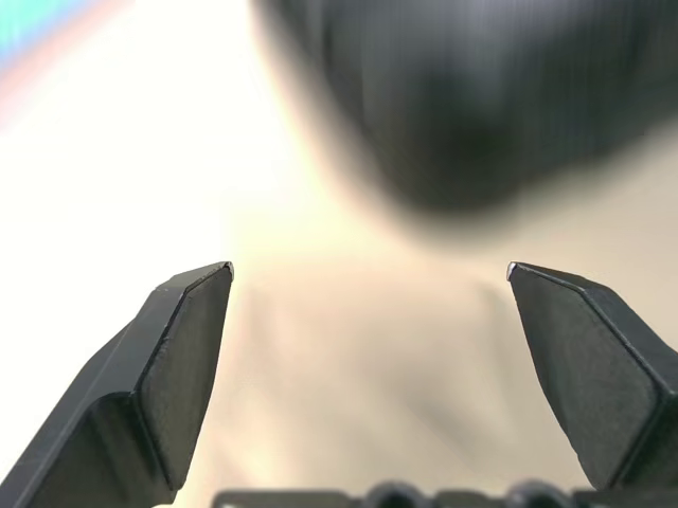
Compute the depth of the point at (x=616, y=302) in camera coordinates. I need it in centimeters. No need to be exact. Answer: 7 centimeters.
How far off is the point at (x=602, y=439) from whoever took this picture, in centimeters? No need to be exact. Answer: 7 centimeters.
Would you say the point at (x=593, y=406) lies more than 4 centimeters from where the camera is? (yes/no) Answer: Yes.
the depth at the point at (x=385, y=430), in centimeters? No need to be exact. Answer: 10 centimeters.
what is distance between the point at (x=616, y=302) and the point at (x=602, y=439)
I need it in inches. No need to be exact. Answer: 1 inch.
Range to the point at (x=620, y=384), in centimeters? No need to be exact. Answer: 6 centimeters.
